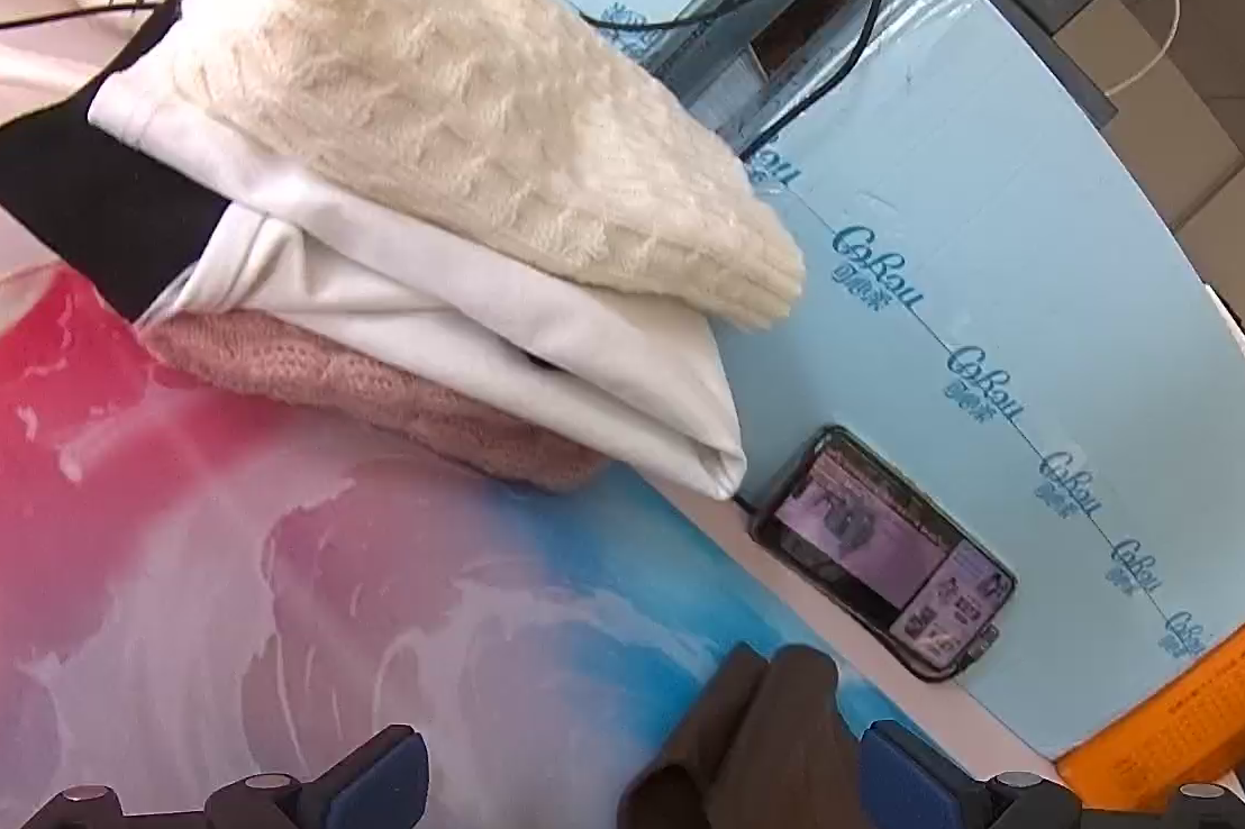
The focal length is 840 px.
### Camera's view: is rightward or leftward the way to push the phone so it ends up touching the pink knit?
A: rightward B: leftward
B

### From the camera's view, which of left or right makes the statement 'the phone lies to the ___ of the pink knit' true?
A: left B: right
B

### Turning the picture 90 degrees anticlockwise into portrait, which half would hold the light blue box seen at (1002,315), the bottom or top?
A: top B: bottom
A

### If you stood in front of the camera looking at it, would the light blue box seen at (1002,315) be on your right?
A: yes B: no
B

